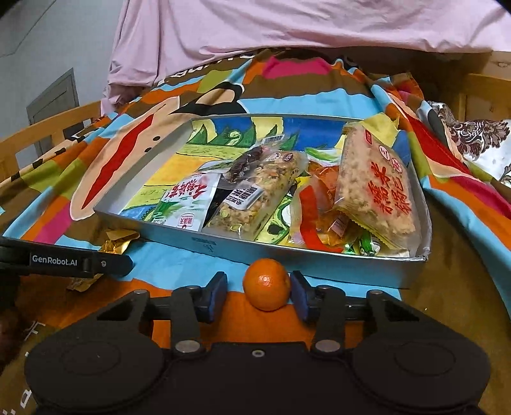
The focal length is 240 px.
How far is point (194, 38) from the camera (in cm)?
56.0
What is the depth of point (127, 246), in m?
0.233
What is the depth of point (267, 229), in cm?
22.2
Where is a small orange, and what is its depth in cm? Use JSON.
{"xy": [267, 284], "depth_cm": 13.3}
